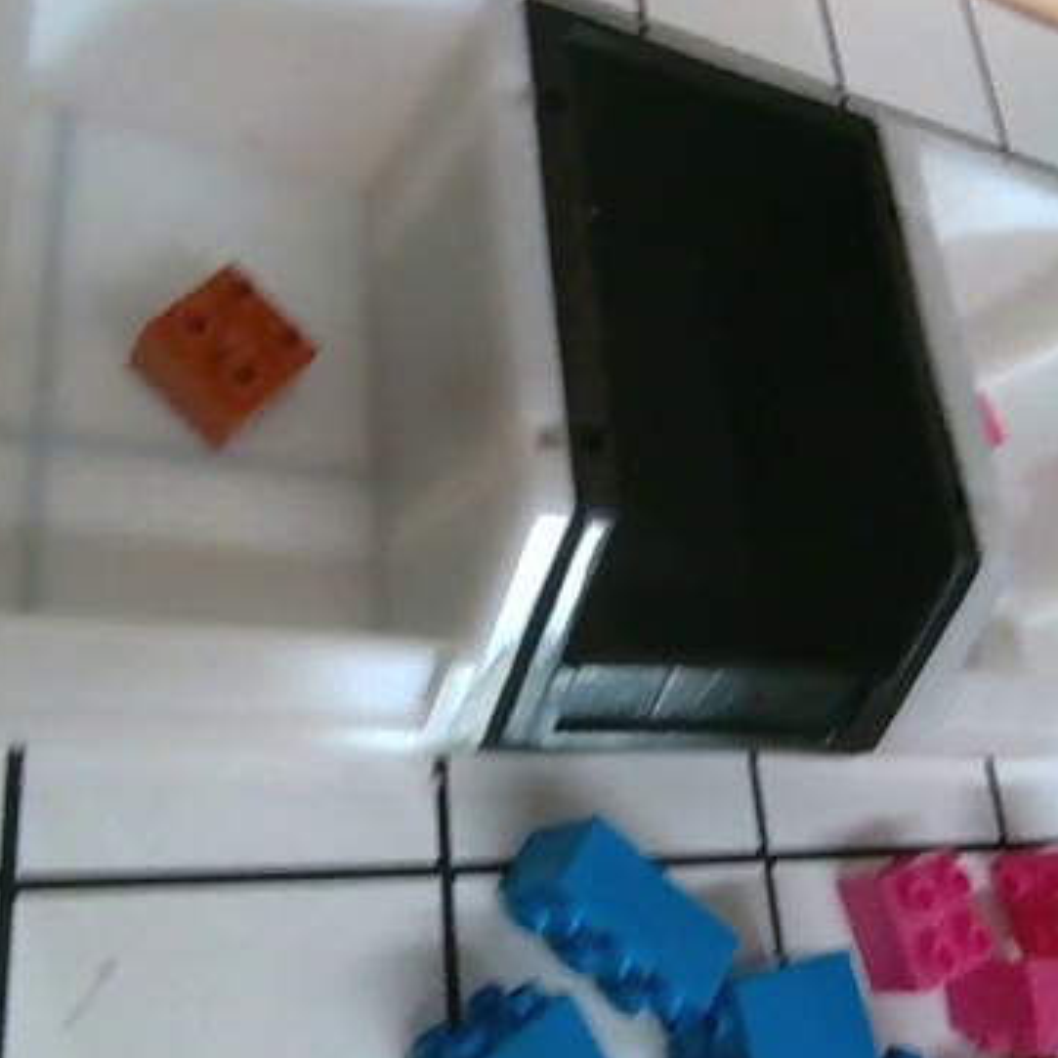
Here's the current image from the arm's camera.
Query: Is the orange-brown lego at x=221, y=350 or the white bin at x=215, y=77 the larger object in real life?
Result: the white bin
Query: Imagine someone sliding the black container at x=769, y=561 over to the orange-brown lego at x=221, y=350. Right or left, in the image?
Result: left
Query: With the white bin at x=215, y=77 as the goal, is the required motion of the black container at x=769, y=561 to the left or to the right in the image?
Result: left
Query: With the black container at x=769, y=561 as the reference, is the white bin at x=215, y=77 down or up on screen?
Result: up
